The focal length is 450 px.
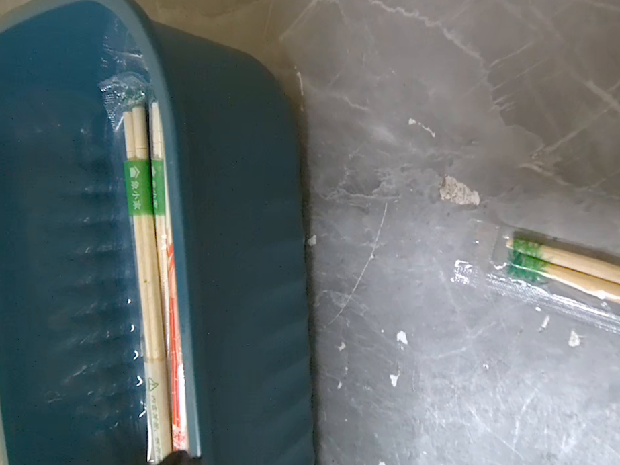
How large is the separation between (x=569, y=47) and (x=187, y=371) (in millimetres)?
146

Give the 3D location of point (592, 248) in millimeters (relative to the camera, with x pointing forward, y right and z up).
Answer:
(124, 86, -5)

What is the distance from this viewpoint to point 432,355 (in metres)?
0.17

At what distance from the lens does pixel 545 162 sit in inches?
5.10

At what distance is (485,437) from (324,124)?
0.13 metres

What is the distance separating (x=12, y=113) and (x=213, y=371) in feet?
0.56

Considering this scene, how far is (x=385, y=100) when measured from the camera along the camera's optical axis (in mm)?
166

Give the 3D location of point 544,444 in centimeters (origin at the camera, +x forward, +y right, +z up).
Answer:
(14.1, 7.9, -6.6)

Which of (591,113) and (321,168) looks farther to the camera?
(321,168)

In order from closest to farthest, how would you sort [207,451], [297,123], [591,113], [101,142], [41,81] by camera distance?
[591,113], [207,451], [297,123], [41,81], [101,142]

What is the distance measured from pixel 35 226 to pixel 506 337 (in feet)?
0.77

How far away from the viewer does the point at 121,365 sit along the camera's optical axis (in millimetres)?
290

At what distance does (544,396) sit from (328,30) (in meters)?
0.15

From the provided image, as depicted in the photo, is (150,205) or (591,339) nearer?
(591,339)

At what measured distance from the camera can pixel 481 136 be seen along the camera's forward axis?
14.2cm

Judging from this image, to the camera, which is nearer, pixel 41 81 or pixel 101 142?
pixel 41 81

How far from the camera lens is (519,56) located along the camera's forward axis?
13.1 cm

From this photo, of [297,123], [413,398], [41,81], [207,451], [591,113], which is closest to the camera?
[591,113]

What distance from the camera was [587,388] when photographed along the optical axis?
0.13 meters

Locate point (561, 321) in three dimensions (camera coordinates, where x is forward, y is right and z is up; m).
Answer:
(0.133, 0.080, -0.027)

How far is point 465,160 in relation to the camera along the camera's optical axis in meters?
0.15

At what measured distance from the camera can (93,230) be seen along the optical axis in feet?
0.90
